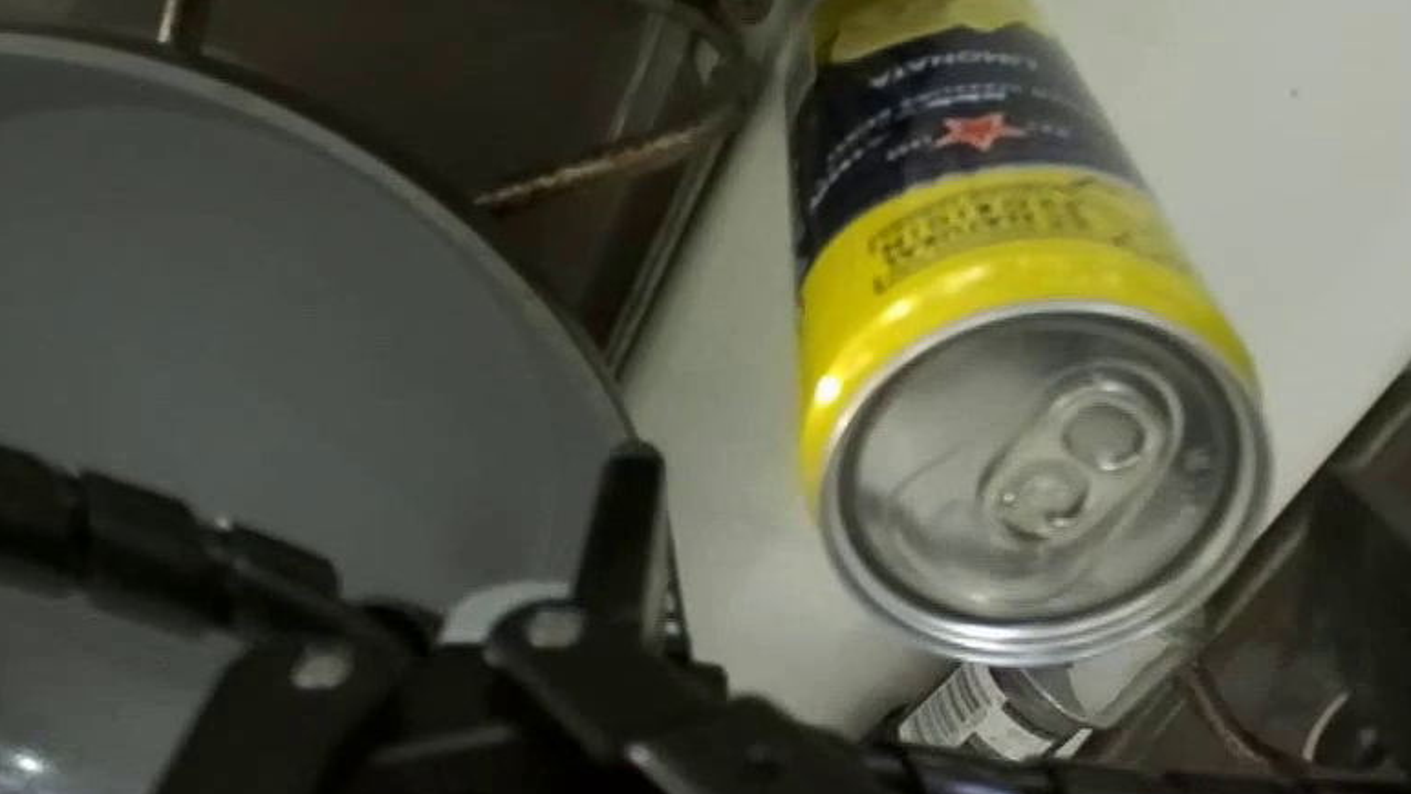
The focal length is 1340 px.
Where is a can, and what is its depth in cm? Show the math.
Location: (1031, 418)
Edges: (802, 372), (1175, 243)
Apparent size = √((1175 − 802)² + (372 − 243)²) = 395 px
Physical size ≈ 4.9 cm
Depth = focal length × physical size ÷ apparent size = 1340 × 4.9 ÷ 395 = 16.6 cm
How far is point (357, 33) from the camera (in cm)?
28.3
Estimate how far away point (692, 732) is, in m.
0.095
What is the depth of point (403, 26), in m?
0.282
